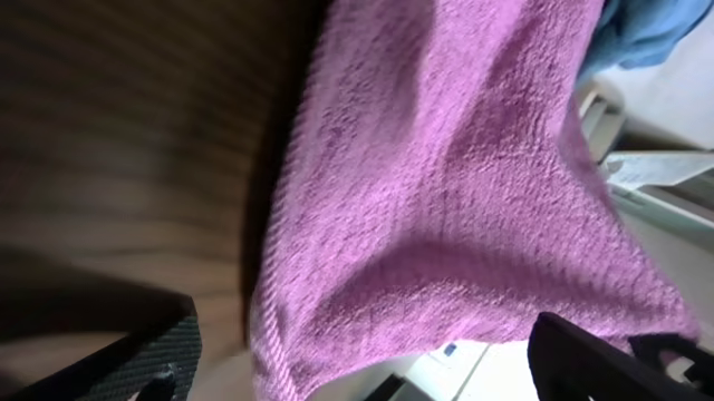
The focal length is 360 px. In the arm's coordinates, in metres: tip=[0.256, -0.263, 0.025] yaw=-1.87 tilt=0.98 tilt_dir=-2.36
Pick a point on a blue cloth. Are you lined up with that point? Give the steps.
Blue cloth: pixel (643, 26)
Where the gripper would land if lowered vertically: (275, 268)
Gap right in the picture ≈ 0.429 m
Gap up in the picture ≈ -0.057 m, ignoring height (the point only appears above the landing spot because of the viewpoint)
Picture right, in the arm's axes = (cos(yaw), sin(yaw)) = (cos(-1.87), sin(-1.87)) = (-0.295, -0.956)
Picture up, in the arm's axes = (-sin(yaw), cos(yaw)) = (0.956, -0.295)
Move = gap right × picture right + gap up × picture up = 0.429 × (-0.295, -0.956) + (-0.057) × (0.956, -0.295) = (-0.181, -0.393) m
Goal = tip + move = (0.256, -0.263) + (-0.181, -0.393) = (0.075, -0.656) m
Length of the move = √((-0.181)² + (-0.393)²) = 0.433 m
Lined up (within 0.02 m)? 0.433 ≥ 0.02, so no
